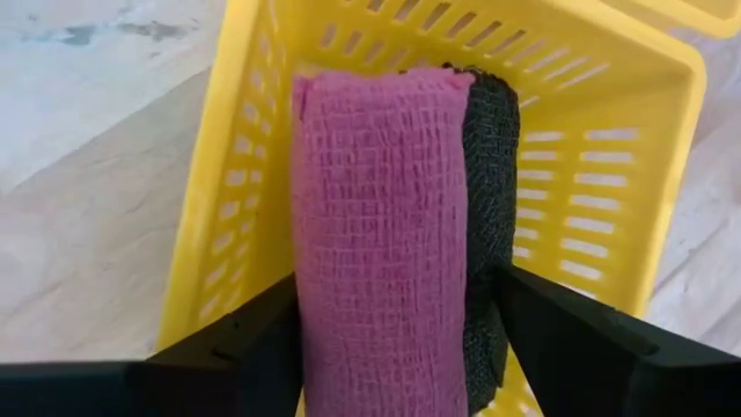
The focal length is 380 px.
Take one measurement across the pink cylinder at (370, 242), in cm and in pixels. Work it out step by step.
True size ≈ 3.4 cm
Edges: (295, 241), (464, 244)
Apparent size = sqrt((464 - 295)^2 + (244 - 241)^2) = 169 px
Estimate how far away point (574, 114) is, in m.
0.116
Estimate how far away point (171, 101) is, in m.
0.107
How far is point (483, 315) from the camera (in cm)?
9.9
